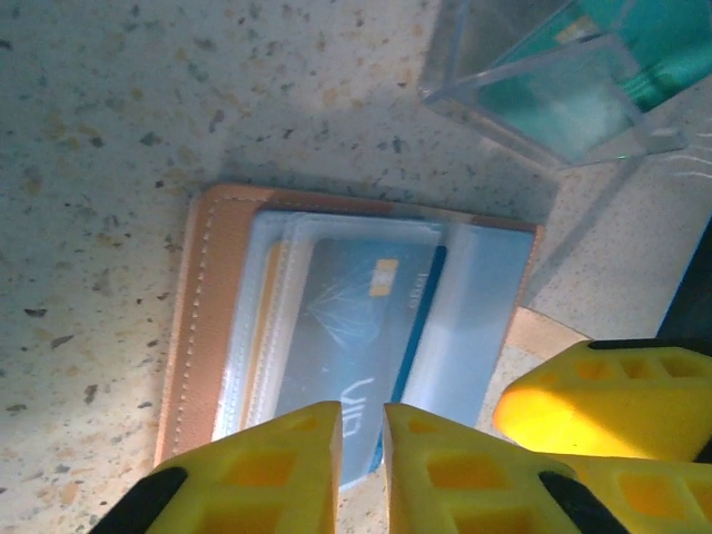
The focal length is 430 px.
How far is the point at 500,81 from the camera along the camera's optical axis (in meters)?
0.12

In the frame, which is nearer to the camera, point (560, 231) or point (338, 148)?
point (338, 148)

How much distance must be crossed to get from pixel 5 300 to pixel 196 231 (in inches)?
1.37

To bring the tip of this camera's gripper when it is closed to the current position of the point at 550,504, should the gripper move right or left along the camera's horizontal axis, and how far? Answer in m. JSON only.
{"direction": "right", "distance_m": 0.024}

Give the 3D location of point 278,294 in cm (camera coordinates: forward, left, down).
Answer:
(10.1, 1.8, 0.6)

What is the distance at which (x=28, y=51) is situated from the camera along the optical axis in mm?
65

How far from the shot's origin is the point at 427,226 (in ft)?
0.41

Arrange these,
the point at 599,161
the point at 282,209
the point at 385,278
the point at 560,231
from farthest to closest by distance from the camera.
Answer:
the point at 560,231
the point at 599,161
the point at 385,278
the point at 282,209

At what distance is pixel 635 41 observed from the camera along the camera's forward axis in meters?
0.13

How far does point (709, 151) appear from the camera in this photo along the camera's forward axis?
15.72 inches

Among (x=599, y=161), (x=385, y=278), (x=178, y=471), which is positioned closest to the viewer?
(x=178, y=471)

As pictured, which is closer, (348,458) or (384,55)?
(384,55)

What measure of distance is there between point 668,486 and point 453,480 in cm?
5.4

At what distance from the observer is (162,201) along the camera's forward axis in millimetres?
86

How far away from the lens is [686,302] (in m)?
0.57

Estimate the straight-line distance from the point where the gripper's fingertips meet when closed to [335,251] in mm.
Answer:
40

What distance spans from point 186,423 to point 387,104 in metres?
0.10

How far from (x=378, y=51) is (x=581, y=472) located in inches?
4.33

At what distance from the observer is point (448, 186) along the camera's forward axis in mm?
147

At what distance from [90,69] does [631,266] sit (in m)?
0.39

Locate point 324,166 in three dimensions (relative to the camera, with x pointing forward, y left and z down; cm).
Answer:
(11.0, 0.8, -2.5)

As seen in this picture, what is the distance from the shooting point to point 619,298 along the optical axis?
0.36 metres

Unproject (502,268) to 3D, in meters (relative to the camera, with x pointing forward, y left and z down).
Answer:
(0.170, -0.057, 0.001)

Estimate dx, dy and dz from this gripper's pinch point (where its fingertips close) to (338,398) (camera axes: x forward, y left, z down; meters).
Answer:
(0.033, 0.006, 0.004)

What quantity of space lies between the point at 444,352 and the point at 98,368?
11.5 cm

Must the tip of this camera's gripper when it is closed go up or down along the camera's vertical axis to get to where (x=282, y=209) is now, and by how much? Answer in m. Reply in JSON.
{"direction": "up", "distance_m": 0.047}

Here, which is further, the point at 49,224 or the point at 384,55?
the point at 384,55
